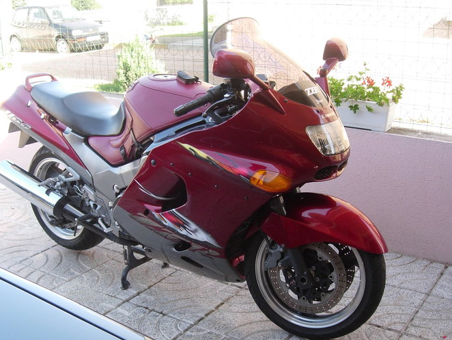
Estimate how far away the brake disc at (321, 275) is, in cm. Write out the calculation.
Edge pixels: (279, 298), (342, 260)
Physical span ≈ 29.8 cm
Span in pixels = √((342 - 279)² + (298 - 260)²) = 74 px
Focal length ≈ 600 px
Depth = focal length · physical span / span in pixels = 600 · 29.8 / 74 = 241.6 cm
